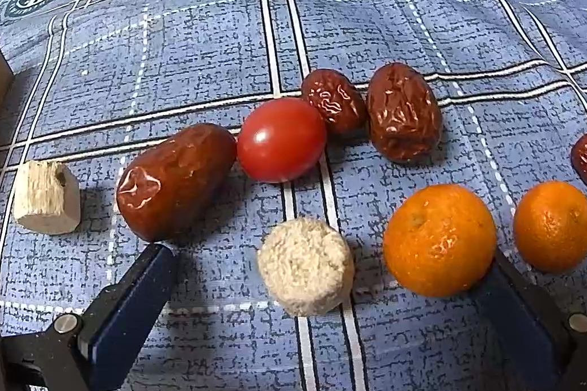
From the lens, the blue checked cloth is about 0.182 meters away.
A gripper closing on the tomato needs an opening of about 0.030 meters.
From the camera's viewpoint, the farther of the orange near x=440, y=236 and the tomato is the tomato.
